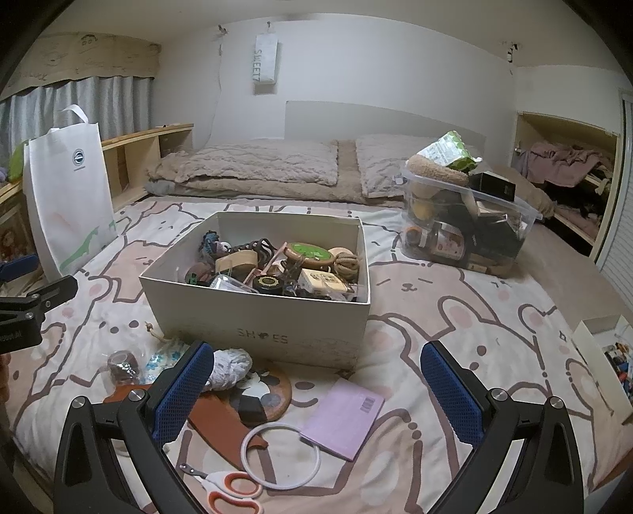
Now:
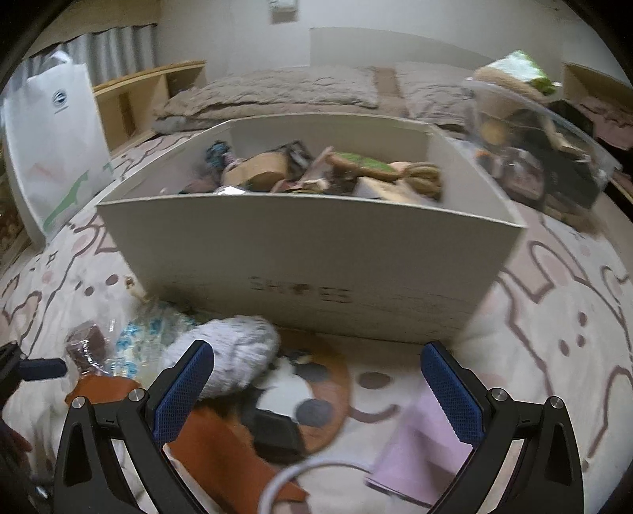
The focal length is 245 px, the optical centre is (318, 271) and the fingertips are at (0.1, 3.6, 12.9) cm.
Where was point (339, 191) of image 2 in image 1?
[289, 277]
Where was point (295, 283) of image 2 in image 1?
[260, 332]
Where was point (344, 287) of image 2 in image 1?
[284, 335]
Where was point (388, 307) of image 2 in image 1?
[308, 345]
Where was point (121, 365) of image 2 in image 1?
[150, 379]
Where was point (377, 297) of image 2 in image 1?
[301, 340]
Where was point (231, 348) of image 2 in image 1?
[228, 364]
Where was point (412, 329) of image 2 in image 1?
[325, 359]
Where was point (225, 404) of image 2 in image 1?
[223, 394]
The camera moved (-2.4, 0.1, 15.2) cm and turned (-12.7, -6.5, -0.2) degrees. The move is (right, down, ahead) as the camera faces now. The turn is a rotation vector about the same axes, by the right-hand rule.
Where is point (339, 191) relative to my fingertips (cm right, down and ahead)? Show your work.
Match in image 1: (289, 277)
Lens distortion: too large to triangulate
Depth ~ 24.8 cm
Right of the camera ~ 2.2 cm
Down from the camera ~ -8.5 cm
Offset = (right, down, depth) - fingertips = (2.2, -8.5, 24.8) - (0.1, 3.6, 12.9) = (2.1, -12.1, 11.9) cm
Would closing now pinch that exact spot? no
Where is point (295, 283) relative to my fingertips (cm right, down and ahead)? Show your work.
Match in image 1: (260, 332)
Lens distortion: small
With the camera's turn undone = (260, 332) rotated by (12.7, 6.5, 0.2) degrees = (290, 276)
Parallax in y = 276 - 283 = -7 px, too small to triangulate
Depth ~ 14.8 cm
Right of the camera = (x - centre x) * depth / focal length = (295 - 318) * 14.8 / 245 = -1.4 cm
Down from the camera = (y - centre y) * depth / focal length = (283 - 271) * 14.8 / 245 = 0.7 cm
Offset = (right, down, depth) - fingertips = (-1.4, 0.7, 14.8) - (0.1, 3.6, 12.9) = (-1.5, -2.9, 1.9) cm
Would closing now pinch that exact spot? no
